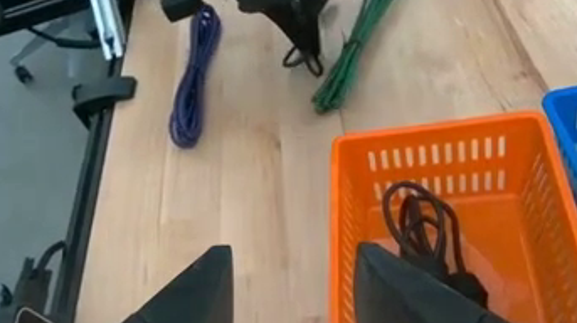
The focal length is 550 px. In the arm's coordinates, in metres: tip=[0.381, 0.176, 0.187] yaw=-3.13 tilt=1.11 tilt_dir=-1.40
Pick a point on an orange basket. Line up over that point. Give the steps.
Orange basket: at (554, 231)
Going straight down, the gripper lands: below the image
Error right in the image ≈ 0.094 m
Error up in the image ≈ 0.094 m
Image right, in the arm's axes = (cos(yaw), sin(yaw)) = (cos(-3.13), sin(-3.13)) = (-1.000, -0.012)
Image up, in the arm's axes = (-sin(yaw), cos(yaw)) = (0.012, -1.000)
Move = error right · image right + error up · image up = 0.094 · (-1.000, -0.012) + 0.094 · (0.012, -1.000) = (-0.093, -0.095) m
New position = tip + move = (0.381, 0.176) + (-0.093, -0.095) = (0.288, 0.081) m
Length of the move = √((-0.093)² + (-0.095)²) = 0.133 m
Lined up before the move (within 0.02 m)? 0.133 ≥ 0.02, so no
